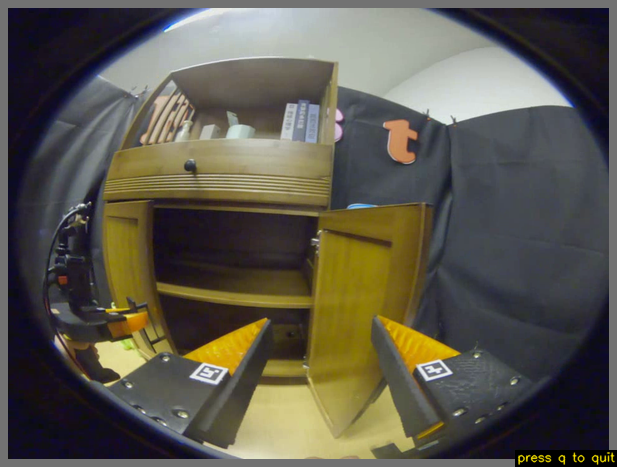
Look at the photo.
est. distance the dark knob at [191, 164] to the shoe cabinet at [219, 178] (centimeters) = 7
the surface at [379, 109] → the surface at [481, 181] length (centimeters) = 61
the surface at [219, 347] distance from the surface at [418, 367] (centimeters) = 11
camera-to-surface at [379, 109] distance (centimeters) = 77
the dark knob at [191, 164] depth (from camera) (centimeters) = 30
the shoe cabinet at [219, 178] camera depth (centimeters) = 32
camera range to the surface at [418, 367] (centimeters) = 6
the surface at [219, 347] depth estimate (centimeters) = 9
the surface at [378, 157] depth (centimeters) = 73
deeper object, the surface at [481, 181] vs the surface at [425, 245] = surface at [481, 181]
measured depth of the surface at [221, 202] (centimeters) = 33
